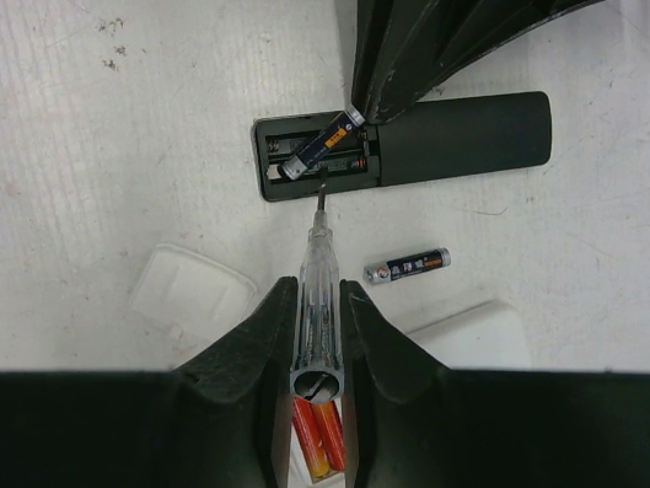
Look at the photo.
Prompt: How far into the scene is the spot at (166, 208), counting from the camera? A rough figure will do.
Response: 216 millimeters

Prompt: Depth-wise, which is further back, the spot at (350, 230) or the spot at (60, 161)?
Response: the spot at (350, 230)

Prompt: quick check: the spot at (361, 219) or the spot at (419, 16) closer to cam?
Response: the spot at (419, 16)

